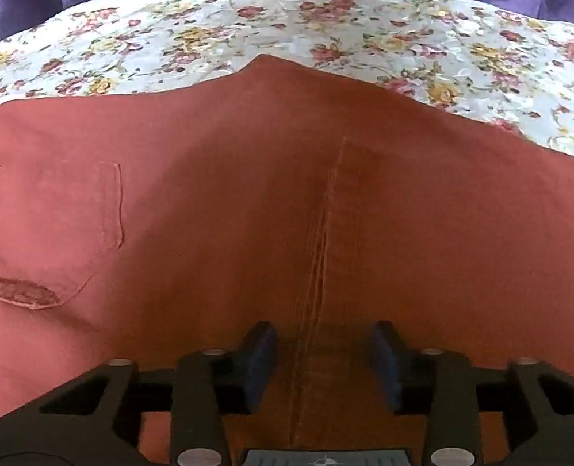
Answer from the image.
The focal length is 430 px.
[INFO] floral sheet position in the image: (444,41)
